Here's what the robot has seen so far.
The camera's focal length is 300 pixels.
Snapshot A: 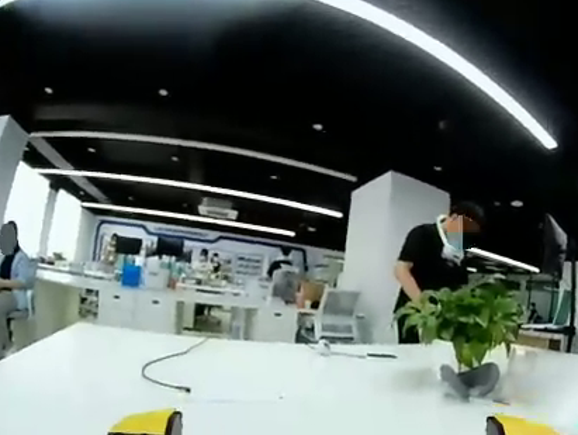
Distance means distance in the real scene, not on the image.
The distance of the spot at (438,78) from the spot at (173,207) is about 5.20 metres.
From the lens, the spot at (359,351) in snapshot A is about 1.09 metres away.
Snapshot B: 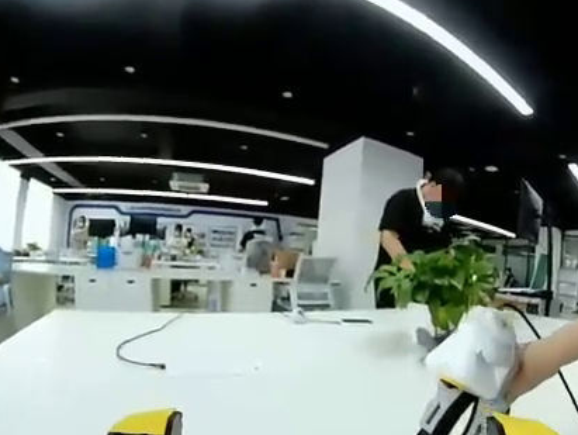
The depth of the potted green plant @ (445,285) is 0.68 metres.
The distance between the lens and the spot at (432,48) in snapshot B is 1.99 metres.
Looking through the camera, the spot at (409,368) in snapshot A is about 0.85 metres away.
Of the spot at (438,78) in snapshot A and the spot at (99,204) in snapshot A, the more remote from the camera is the spot at (99,204) in snapshot A.
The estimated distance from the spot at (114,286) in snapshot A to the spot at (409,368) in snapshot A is 2.52 metres.
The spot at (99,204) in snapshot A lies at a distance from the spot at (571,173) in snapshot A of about 7.86 metres.
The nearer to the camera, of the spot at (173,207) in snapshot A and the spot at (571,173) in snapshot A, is the spot at (571,173) in snapshot A.
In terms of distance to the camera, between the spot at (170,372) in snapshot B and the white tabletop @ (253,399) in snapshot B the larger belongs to the spot at (170,372) in snapshot B.
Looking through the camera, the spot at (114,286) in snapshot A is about 2.34 metres away.
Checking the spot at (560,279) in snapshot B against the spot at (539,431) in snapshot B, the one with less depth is the spot at (539,431) in snapshot B.
